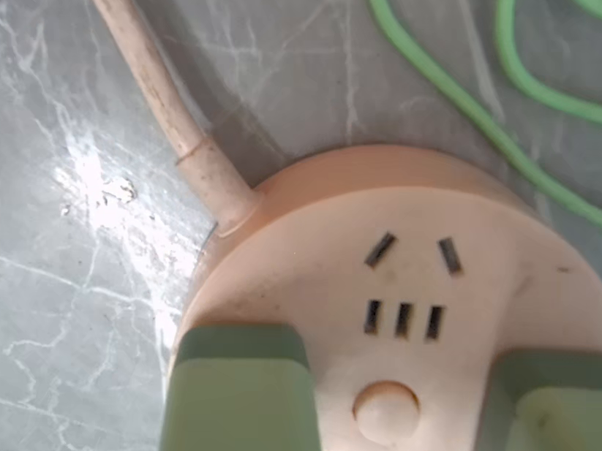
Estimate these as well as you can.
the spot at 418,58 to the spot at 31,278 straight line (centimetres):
12
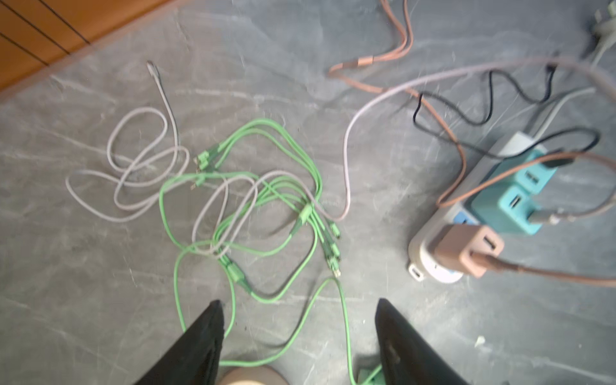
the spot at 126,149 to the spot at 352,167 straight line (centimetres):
31
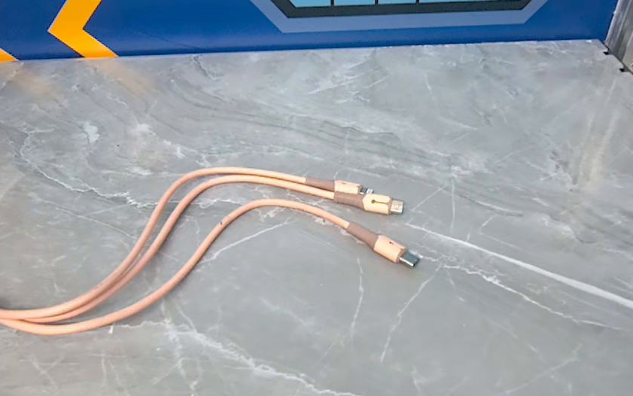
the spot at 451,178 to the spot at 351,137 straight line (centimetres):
7
